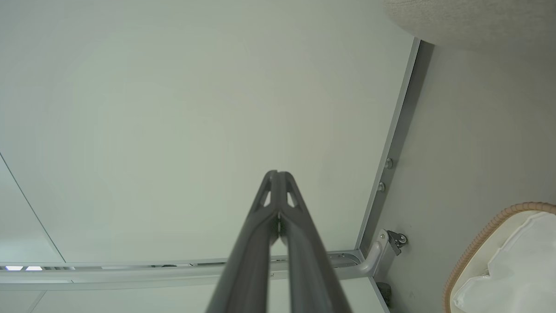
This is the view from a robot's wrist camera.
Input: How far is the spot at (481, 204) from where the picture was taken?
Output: 48.7 cm
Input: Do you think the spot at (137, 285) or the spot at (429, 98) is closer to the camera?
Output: The spot at (429, 98)
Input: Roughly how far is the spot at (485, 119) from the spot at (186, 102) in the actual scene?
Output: 68.5 cm
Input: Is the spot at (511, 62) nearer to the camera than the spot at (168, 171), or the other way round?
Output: The spot at (511, 62)
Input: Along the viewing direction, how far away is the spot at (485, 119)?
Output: 47.6 cm
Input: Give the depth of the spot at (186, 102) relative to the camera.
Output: 58.5 cm
